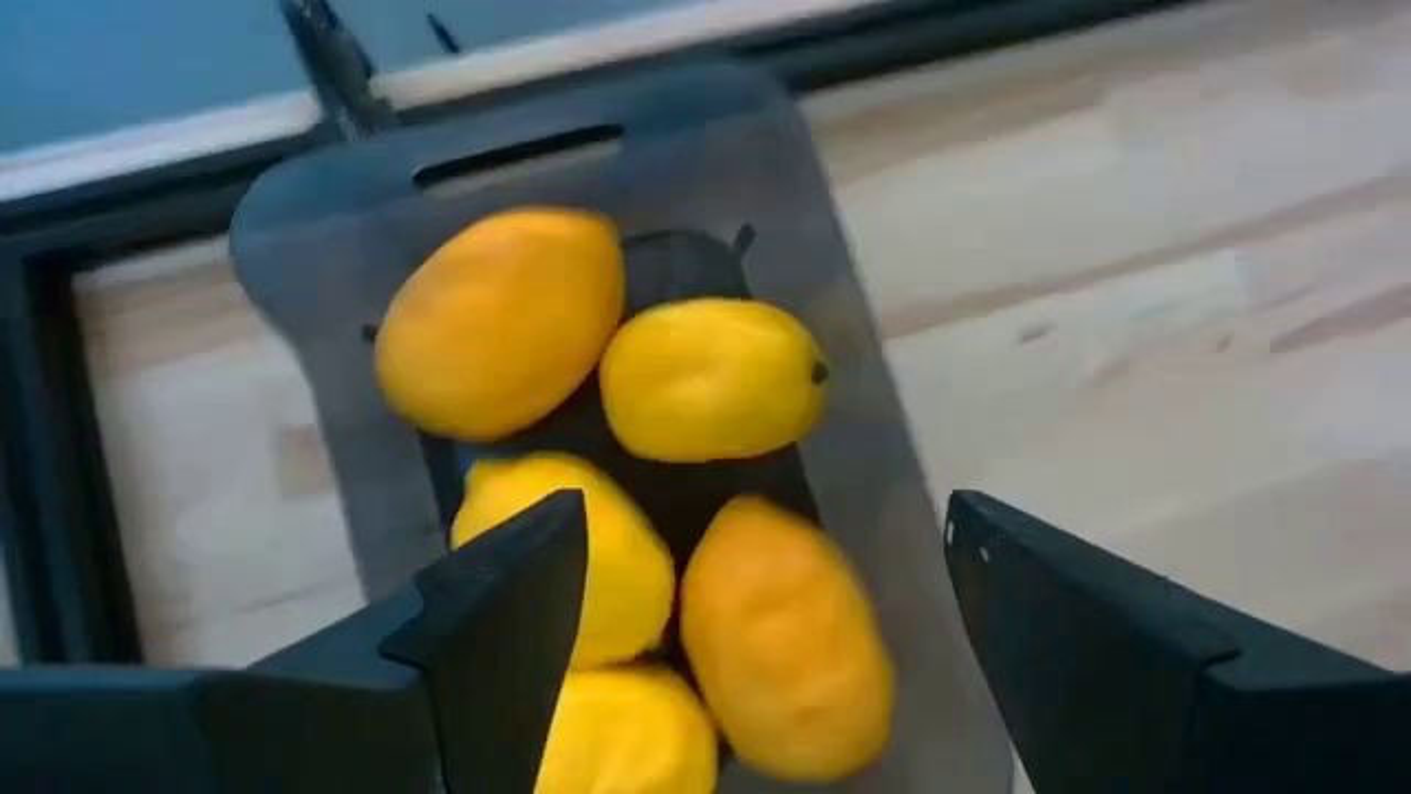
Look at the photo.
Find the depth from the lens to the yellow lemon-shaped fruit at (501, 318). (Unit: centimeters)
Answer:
19.1 centimeters.
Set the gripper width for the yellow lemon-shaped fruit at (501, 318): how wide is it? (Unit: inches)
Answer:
2.1 inches.
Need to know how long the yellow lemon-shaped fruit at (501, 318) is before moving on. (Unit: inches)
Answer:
3.1 inches.
